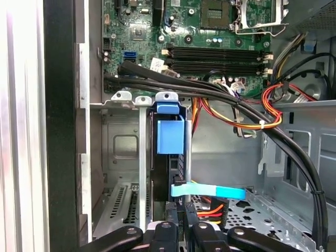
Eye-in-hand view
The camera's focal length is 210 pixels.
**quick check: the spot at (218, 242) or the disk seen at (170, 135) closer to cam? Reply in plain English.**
Of the spot at (218, 242) and the disk seen at (170, 135), the camera is closer to the spot at (218, 242).

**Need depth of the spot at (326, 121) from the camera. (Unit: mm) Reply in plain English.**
Looking through the camera, the spot at (326, 121) is about 214mm away.

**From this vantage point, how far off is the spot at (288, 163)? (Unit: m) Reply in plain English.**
Measured from the camera, the spot at (288, 163) is 0.337m away.

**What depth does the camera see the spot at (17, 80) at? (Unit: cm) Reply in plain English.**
The z-distance from the camera to the spot at (17, 80) is 29.5cm.

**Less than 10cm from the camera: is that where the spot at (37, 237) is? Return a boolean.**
false

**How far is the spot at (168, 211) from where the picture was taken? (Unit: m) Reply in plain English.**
The spot at (168, 211) sits 0.143m from the camera.

